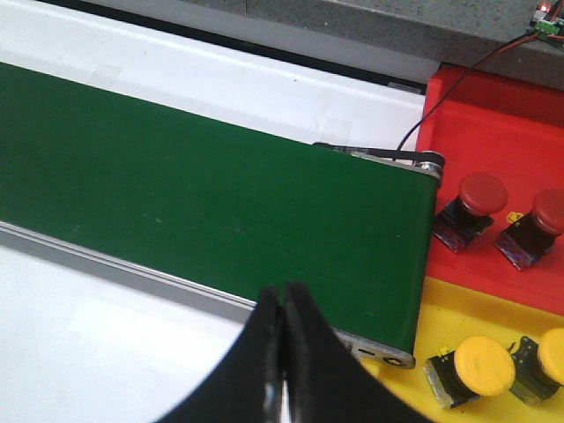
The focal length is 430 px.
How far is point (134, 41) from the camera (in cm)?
53.8
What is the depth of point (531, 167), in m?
0.452
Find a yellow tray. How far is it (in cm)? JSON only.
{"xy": [456, 312], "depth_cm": 37.2}
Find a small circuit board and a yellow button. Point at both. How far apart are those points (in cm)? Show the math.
Small circuit board: pixel (547, 21), depth ≈ 40.7 cm
Yellow button: pixel (485, 366), depth ≈ 28.0 cm
Difference in the image plane ≈ 29.8 cm
Depth difference = 40.7 − 28.0 = 12.7 cm
Distance = √(difference in the image plane² + depth difference²) = √(29.8² + 12.7²) = 32.4 cm
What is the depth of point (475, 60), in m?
0.438
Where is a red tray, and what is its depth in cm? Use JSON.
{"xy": [498, 125], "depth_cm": 47.9}
